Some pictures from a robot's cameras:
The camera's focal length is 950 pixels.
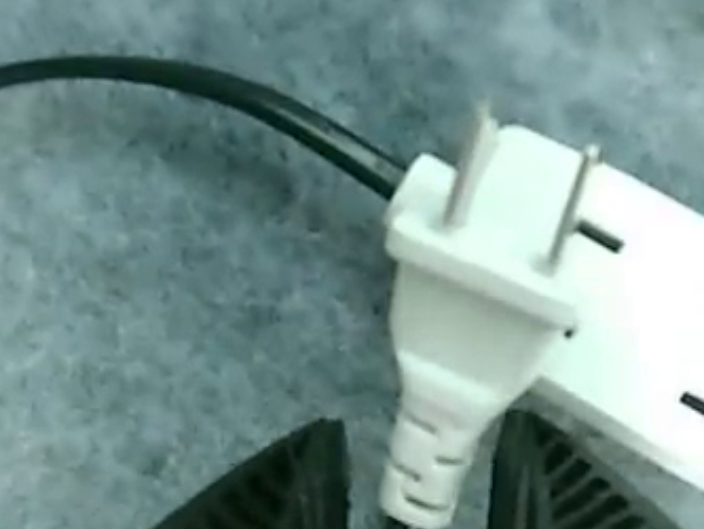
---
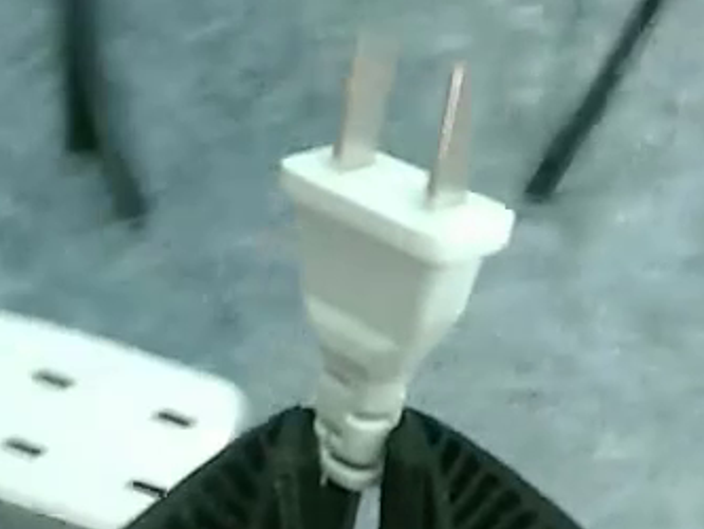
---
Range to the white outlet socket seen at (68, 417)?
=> 16.2 centimetres
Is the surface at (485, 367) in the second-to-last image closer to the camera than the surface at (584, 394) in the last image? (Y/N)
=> Y
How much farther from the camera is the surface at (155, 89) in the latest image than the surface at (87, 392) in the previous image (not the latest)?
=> 3.4 centimetres
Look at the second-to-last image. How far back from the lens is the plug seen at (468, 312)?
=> 10.9 centimetres
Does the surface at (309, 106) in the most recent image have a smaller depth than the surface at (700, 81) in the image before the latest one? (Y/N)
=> N
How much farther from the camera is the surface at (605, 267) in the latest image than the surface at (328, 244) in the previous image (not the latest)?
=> 3.5 centimetres
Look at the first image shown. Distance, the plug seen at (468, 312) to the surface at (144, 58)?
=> 6.6 centimetres
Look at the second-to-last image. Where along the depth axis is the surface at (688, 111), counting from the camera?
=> 13.2 centimetres
